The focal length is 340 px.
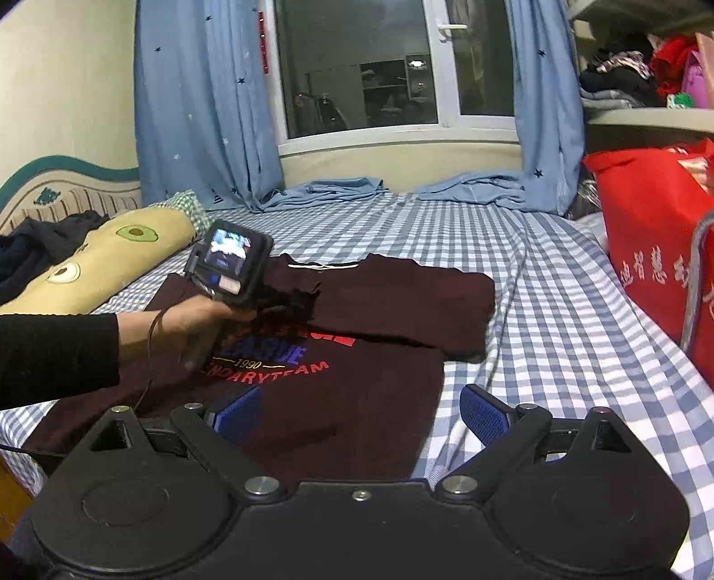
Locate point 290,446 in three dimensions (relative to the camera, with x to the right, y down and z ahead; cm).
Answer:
(-6.4, 14.7, 28.9)

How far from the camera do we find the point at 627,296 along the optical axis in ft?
1.385

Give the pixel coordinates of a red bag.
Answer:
[660, 248]

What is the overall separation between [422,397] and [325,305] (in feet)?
0.907

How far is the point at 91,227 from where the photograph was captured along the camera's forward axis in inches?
38.98

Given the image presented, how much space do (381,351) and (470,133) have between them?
1.271 m

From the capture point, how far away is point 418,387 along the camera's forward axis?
1.100ft

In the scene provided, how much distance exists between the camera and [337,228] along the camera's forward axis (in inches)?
40.92

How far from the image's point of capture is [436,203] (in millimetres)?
1218

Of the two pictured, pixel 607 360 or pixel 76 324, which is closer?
pixel 76 324

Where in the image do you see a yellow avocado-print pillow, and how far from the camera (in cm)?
(101, 262), 75.9 cm

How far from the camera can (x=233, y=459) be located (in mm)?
62

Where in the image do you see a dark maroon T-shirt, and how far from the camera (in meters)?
(394, 303), 0.522 meters

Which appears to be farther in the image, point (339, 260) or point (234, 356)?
point (339, 260)

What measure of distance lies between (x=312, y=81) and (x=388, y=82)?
388 mm

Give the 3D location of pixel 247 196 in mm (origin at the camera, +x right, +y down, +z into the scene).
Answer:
(-502, -437, 1460)

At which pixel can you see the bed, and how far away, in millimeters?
[560,311], 463 millimeters

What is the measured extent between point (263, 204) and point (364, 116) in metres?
0.655

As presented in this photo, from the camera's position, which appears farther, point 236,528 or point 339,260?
point 339,260

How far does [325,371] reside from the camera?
1.301 ft

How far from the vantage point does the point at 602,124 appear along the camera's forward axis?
85.9 centimetres
